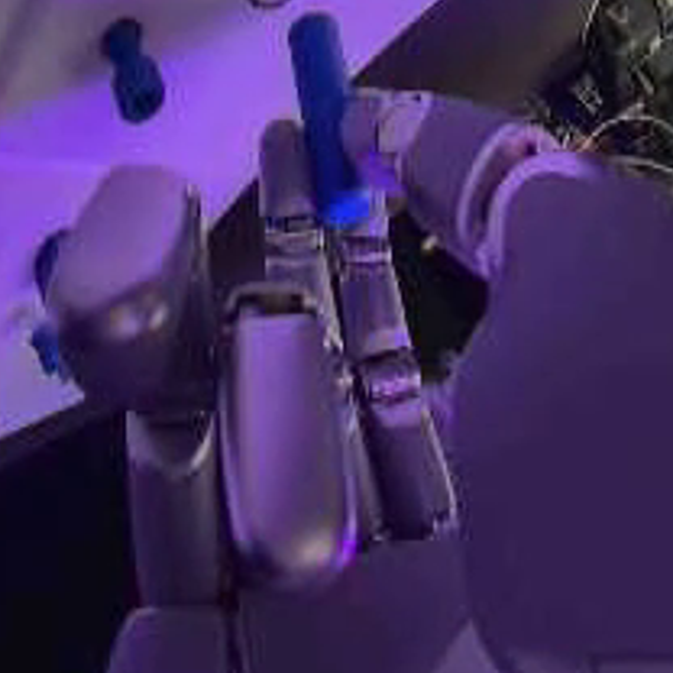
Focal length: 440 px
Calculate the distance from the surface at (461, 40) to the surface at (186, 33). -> roughly 20.4 cm
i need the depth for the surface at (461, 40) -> roughly 25.4 cm
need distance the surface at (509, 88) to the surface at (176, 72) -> roughly 40.6 cm
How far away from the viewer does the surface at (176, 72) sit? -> roughly 13.3 cm
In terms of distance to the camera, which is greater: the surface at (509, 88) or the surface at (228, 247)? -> the surface at (509, 88)
